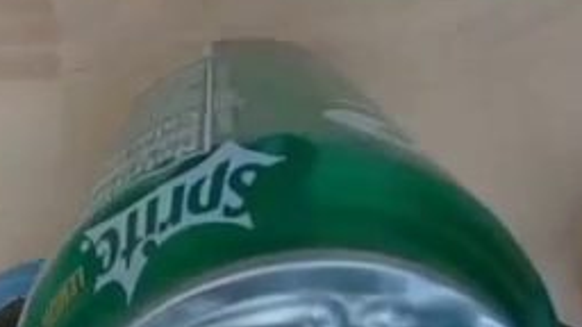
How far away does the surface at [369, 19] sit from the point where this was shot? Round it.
0.19 metres from the camera.
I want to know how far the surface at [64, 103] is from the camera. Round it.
0.18 metres.
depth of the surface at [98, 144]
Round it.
It's roughly 0.19 metres from the lens.
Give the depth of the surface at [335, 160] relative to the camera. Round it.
The camera is 0.08 metres from the surface at [335, 160].
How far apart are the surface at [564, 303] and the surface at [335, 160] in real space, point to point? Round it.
Around 0.16 metres, point to point.
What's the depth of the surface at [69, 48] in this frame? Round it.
I'd say 0.18 metres.
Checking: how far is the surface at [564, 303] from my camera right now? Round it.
I'd say 0.22 metres.
